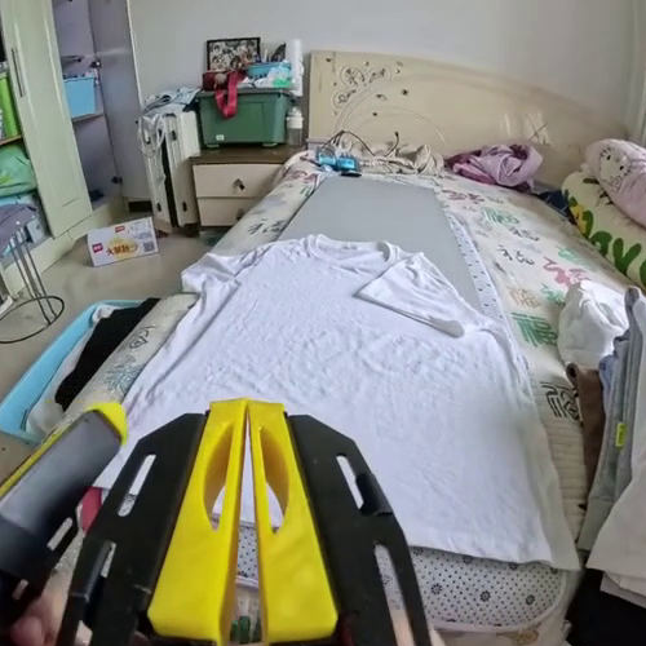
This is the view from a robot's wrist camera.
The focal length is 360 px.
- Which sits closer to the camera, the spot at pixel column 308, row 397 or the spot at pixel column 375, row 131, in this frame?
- The spot at pixel column 308, row 397
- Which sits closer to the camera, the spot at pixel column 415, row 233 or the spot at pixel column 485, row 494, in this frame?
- The spot at pixel column 485, row 494
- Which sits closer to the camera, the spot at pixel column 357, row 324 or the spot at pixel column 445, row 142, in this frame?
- The spot at pixel column 357, row 324
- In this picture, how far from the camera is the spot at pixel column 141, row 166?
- 91.9 in
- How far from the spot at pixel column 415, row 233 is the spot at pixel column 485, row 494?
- 30.7 in
